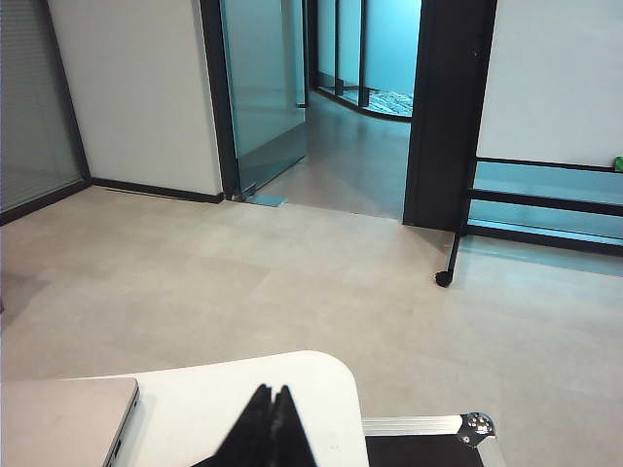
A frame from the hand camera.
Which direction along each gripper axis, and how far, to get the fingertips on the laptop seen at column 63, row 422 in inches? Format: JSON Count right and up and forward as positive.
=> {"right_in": -7.9, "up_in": -9.4, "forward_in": 6.3}
